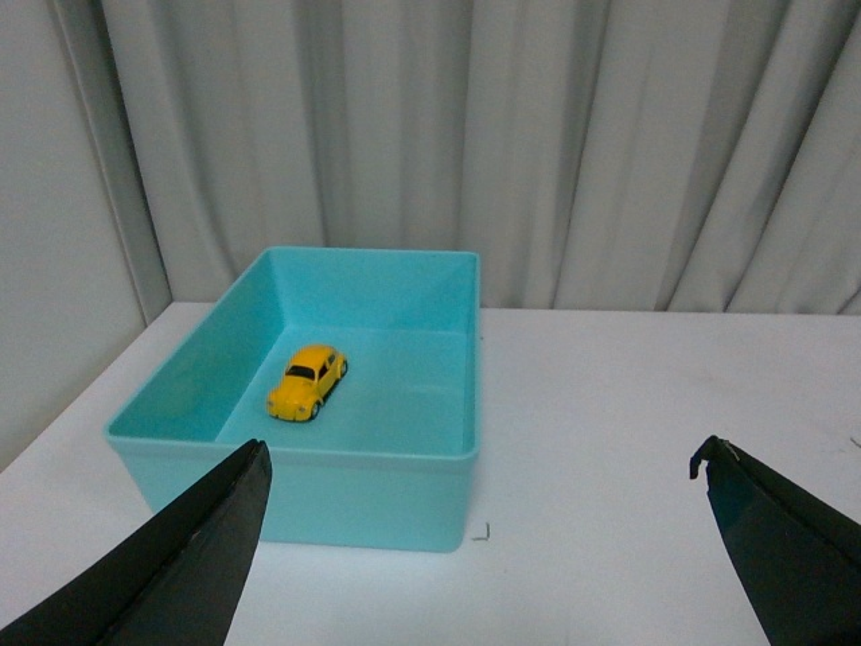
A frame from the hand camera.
how far to the toy near [315, 370] from the fingertips
(A) 1009 mm
(B) 261 mm
(C) 643 mm
(D) 410 mm
Answer:
(D) 410 mm
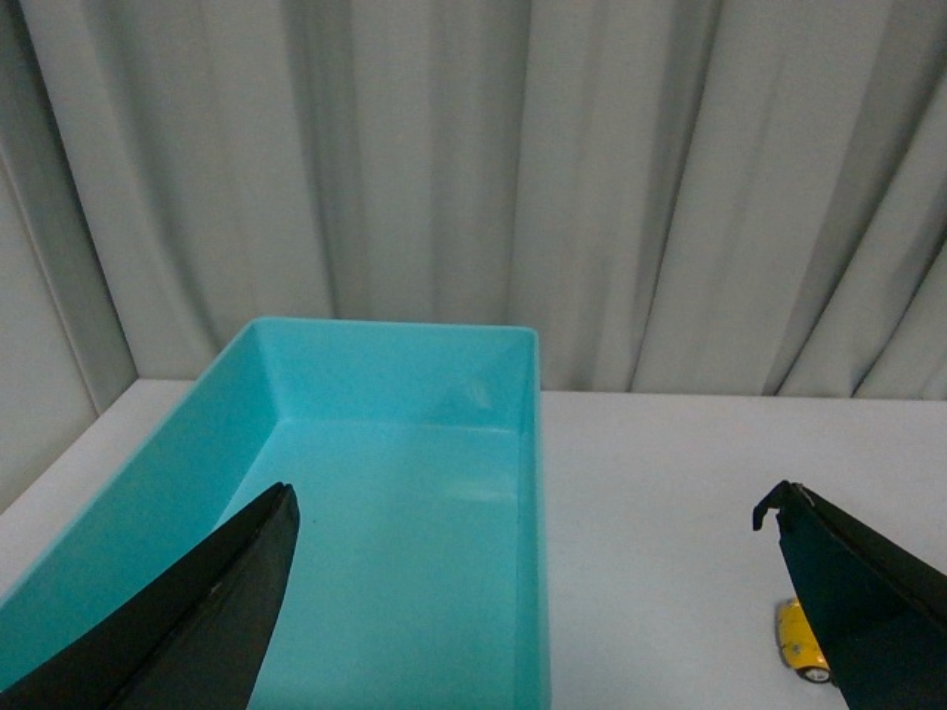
how far to the turquoise bin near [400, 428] from the fingertips
(A) 711 mm
(B) 1151 mm
(C) 439 mm
Answer:
(C) 439 mm
